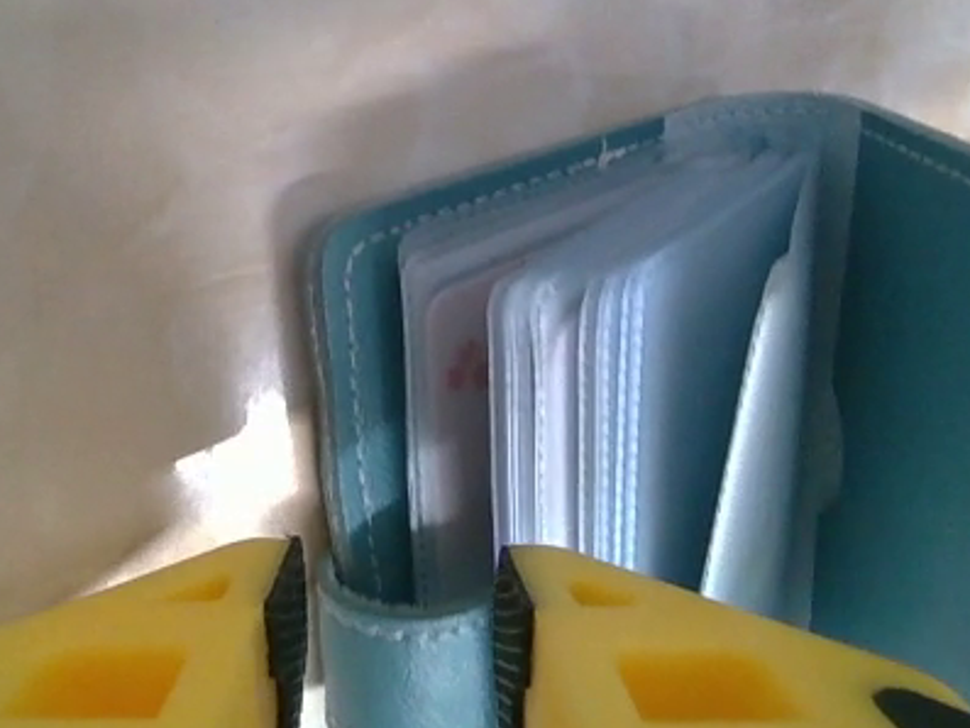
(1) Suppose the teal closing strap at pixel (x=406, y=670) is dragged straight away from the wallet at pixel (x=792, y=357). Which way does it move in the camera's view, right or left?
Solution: Left
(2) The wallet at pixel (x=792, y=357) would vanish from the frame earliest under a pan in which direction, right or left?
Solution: Left
